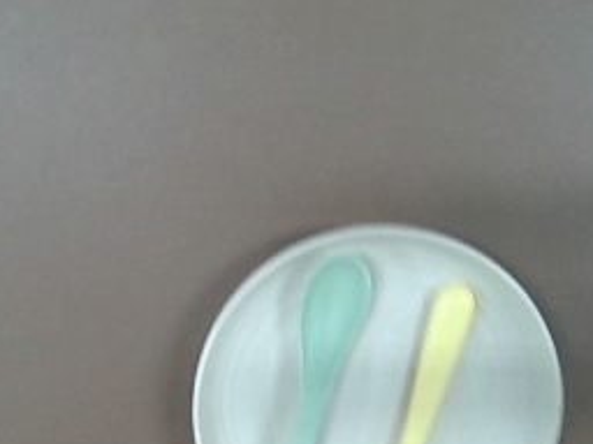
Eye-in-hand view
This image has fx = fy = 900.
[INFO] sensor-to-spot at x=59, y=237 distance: 47.8 centimetres
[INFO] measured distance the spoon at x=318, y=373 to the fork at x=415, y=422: 6.2 centimetres
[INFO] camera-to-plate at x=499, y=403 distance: 49.9 centimetres
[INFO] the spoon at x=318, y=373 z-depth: 48.6 centimetres
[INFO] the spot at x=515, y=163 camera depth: 49.7 centimetres
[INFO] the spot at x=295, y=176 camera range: 48.7 centimetres
